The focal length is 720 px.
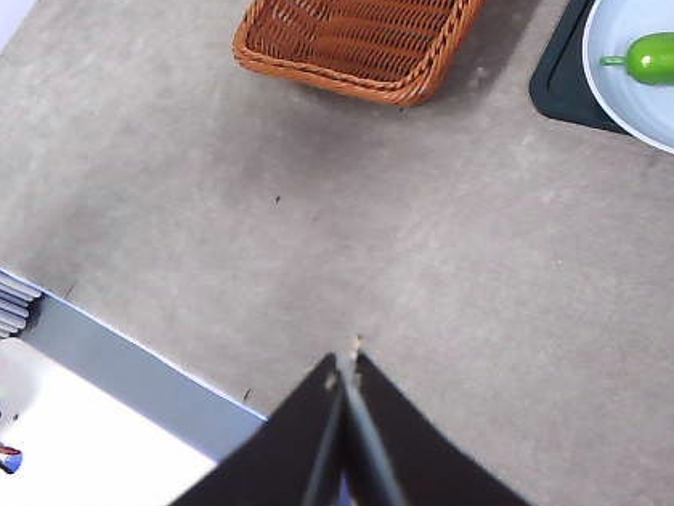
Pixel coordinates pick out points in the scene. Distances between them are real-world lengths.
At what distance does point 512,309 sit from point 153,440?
0.946 feet

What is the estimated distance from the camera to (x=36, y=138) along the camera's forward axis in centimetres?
75.5

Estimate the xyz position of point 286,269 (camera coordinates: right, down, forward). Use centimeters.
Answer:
(-3.8, 1.2, 54.7)

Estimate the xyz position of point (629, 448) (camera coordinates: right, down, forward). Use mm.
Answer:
(159, 106, 395)

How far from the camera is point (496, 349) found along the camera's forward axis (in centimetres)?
45.0

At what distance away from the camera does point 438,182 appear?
51.5cm

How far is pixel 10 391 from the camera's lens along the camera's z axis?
636mm

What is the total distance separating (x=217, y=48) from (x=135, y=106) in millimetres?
99

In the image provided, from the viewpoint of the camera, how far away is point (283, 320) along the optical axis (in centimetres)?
53.0

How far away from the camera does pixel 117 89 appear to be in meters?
0.728

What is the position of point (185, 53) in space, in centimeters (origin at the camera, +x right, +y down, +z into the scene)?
(-14.8, -19.4, 70.2)

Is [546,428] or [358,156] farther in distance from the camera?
[358,156]

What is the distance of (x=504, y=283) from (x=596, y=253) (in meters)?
0.059

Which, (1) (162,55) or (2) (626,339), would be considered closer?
(2) (626,339)

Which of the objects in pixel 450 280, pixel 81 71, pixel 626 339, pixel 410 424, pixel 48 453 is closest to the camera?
pixel 410 424

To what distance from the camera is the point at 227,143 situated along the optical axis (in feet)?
2.061

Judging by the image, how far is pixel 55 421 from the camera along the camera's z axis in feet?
1.965

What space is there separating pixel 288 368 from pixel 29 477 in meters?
0.240

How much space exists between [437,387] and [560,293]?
0.097 metres

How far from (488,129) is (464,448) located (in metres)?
0.222

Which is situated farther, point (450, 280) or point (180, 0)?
point (180, 0)

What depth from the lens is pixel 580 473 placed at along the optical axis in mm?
402

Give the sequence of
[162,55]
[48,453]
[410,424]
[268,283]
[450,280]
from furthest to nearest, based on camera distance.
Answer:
[162,55], [48,453], [268,283], [450,280], [410,424]
